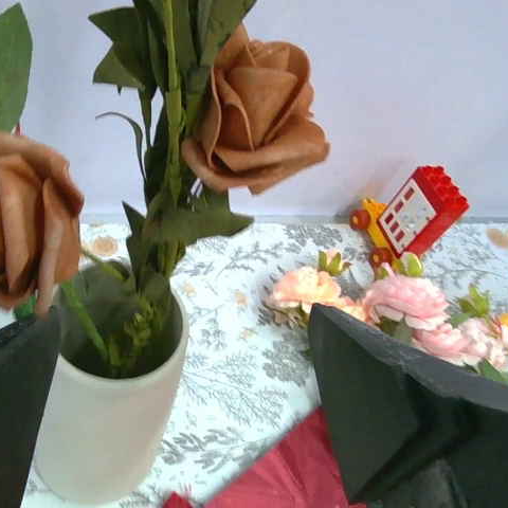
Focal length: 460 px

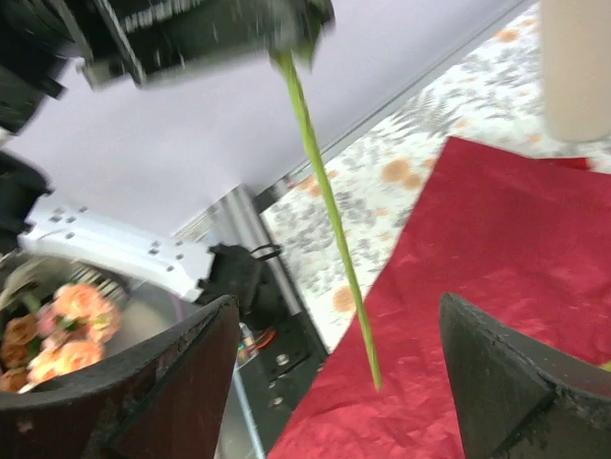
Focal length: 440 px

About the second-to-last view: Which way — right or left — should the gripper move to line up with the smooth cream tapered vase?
left
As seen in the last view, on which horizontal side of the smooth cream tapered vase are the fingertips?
left
